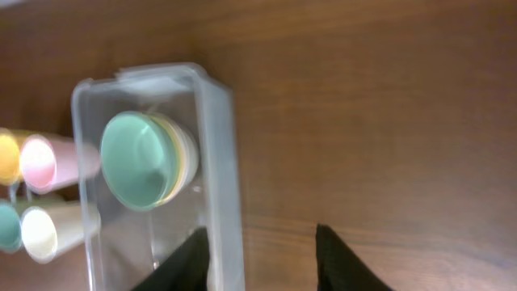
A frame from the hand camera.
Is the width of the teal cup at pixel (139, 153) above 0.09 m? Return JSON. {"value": true}
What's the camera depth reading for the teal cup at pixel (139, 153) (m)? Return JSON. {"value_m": 0.385}
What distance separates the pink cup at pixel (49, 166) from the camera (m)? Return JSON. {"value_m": 0.384}
